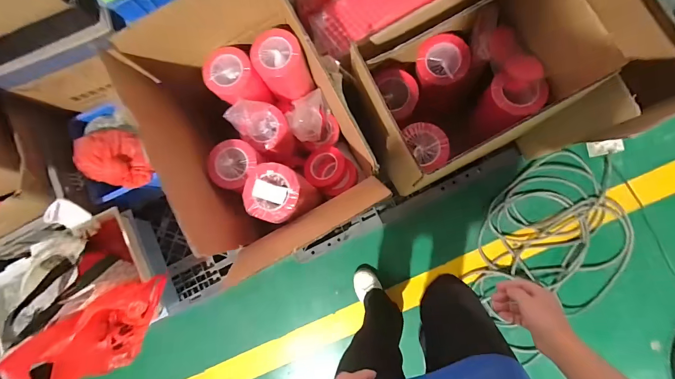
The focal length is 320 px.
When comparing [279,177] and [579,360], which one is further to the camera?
[279,177]

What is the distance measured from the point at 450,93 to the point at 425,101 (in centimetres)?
7.1

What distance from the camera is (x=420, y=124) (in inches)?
29.62

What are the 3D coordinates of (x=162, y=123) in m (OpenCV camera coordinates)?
(-0.395, -0.150, 0.730)

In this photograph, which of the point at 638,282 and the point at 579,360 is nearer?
the point at 579,360

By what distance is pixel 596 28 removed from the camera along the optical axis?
589 mm

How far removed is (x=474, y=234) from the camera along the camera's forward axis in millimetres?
1123

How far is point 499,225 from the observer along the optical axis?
1128mm

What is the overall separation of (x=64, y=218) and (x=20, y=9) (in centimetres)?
53.0

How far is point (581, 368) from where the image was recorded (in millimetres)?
362

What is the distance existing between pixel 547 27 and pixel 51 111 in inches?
51.64

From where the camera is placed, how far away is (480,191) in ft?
3.555

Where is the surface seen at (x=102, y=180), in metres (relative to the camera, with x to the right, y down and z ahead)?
(-0.718, -0.028, 0.986)

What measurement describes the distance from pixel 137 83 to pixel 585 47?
90.9 cm

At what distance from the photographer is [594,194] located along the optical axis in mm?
1100

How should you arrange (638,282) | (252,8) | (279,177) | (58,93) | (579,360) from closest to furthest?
(579,360)
(279,177)
(252,8)
(58,93)
(638,282)

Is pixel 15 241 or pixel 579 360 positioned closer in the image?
pixel 579 360

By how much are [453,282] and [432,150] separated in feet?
0.954

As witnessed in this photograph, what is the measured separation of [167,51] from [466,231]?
102.9 centimetres

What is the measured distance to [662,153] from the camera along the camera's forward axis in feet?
3.777

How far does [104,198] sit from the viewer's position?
99.8 centimetres

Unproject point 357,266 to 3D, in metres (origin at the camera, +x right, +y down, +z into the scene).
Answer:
(0.072, 0.272, 1.143)

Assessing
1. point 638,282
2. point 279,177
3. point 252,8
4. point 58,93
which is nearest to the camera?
point 279,177
